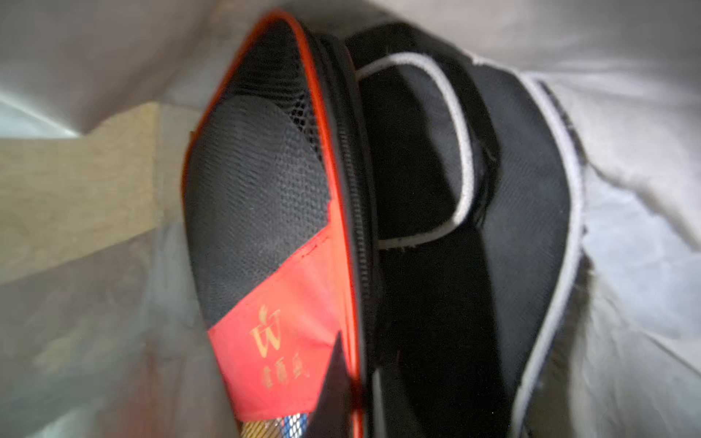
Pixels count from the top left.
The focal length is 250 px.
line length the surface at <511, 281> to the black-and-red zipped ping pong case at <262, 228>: 4.4 inches
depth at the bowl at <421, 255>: can't see any bowl
